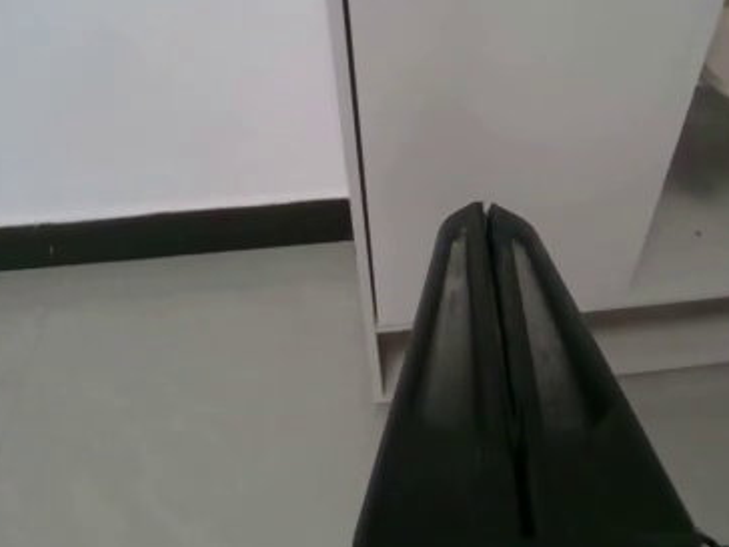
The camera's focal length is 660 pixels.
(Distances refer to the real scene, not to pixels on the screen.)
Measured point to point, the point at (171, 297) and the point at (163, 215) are 11.1 centimetres apart.
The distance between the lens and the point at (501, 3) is 43.8 centimetres.
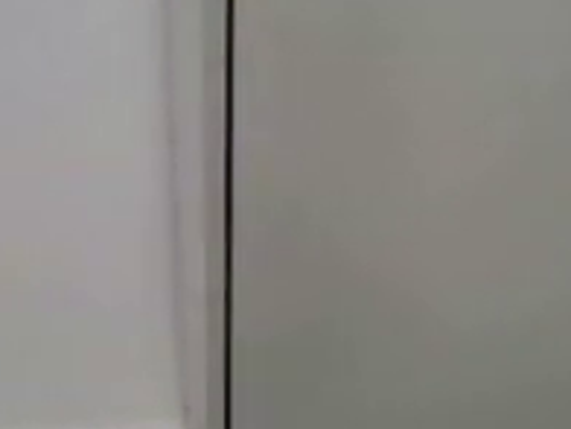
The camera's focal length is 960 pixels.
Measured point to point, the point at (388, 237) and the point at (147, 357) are 43.4 centimetres apart.
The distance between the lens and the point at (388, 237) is 48.3 centimetres.
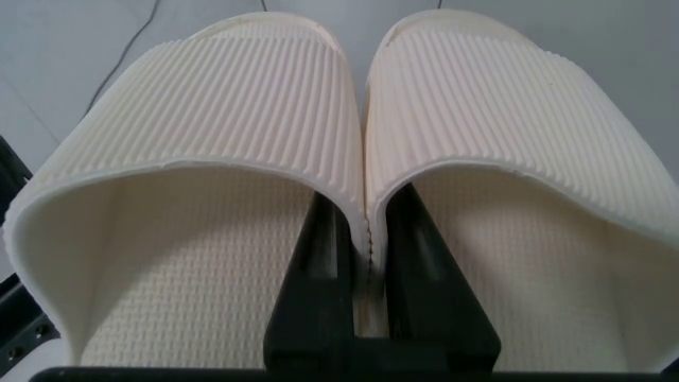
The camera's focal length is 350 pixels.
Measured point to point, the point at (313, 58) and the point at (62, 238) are 10.1 centimetres apart.
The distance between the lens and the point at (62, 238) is 10.3 centimetres.
